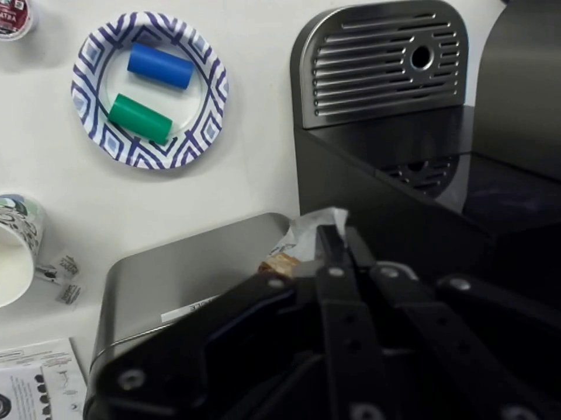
Point (408, 112) sits 499 mm from the camera.
A string stretched from point (235, 132) to point (487, 143) would measure 265 mm.
Of point (235, 132) and point (487, 143), the camera is farther from point (235, 132).
In terms of distance to the camera, between point (492, 104) and point (132, 302) the larger belongs to point (132, 302).
The distance between the lens and point (65, 197) is 461 mm.
